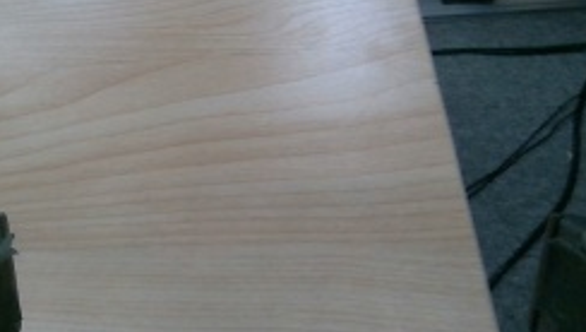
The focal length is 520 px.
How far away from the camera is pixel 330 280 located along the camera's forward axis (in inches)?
5.37

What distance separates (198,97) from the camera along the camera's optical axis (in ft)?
0.610

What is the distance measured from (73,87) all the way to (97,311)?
9.8 cm

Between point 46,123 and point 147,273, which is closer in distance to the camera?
point 147,273

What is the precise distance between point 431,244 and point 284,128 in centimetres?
6.0

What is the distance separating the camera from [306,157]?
0.541 ft

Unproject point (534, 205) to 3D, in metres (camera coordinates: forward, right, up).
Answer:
(0.965, 0.418, -0.071)

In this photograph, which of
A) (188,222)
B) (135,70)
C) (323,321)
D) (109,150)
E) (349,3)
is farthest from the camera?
(349,3)

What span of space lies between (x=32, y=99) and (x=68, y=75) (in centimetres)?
1.7

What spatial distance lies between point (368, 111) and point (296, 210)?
1.83 inches

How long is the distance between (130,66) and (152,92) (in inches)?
0.80

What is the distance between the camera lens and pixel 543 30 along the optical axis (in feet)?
4.218

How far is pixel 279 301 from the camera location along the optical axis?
0.132 m

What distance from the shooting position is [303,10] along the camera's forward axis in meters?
0.219

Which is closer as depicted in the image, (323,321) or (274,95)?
(323,321)

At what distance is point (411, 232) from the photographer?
0.145 meters

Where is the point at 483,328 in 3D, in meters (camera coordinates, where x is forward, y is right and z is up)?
(0.127, 0.045, -0.038)

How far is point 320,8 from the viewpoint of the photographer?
219 mm

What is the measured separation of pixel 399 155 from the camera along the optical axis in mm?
165

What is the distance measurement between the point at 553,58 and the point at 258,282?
1249mm

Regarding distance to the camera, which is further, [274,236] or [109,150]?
[109,150]

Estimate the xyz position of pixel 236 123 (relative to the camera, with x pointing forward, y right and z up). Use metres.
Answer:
(0.176, -0.019, 0.014)

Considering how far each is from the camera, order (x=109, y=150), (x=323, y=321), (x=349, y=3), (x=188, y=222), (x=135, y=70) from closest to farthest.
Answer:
(x=323, y=321), (x=188, y=222), (x=109, y=150), (x=135, y=70), (x=349, y=3)
